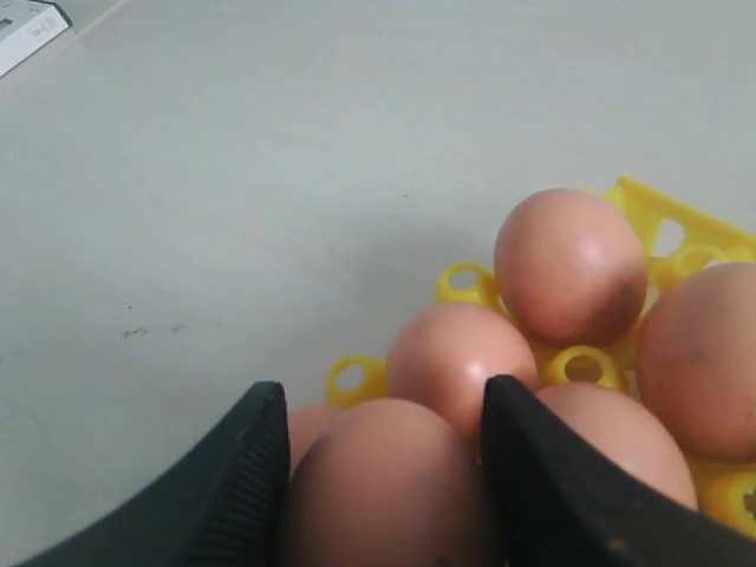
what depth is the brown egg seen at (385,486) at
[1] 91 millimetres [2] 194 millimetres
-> [1]
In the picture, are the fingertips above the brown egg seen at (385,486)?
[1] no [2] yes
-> [2]
